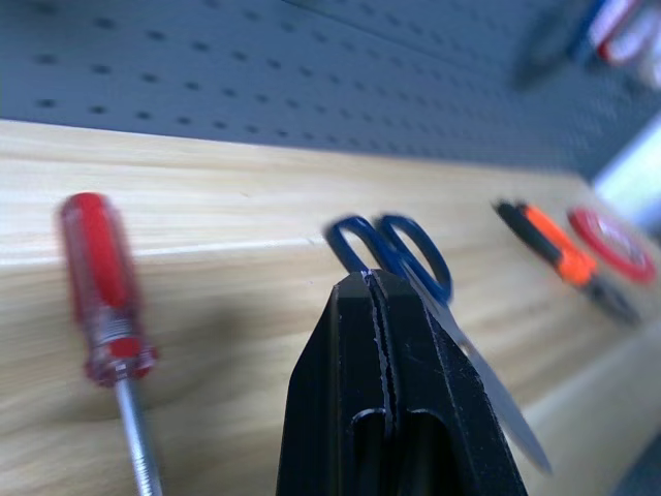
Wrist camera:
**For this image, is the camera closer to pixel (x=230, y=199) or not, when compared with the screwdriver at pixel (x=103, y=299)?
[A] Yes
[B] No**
B

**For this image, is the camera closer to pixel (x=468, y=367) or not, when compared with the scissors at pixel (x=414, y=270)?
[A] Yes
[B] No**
A

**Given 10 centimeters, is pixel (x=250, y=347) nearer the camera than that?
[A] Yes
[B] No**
B

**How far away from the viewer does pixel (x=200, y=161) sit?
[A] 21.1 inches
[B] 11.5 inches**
B

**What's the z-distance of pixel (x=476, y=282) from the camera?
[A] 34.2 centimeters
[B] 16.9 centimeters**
A

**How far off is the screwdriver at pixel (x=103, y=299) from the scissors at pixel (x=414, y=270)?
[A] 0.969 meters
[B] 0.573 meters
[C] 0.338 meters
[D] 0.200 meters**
D

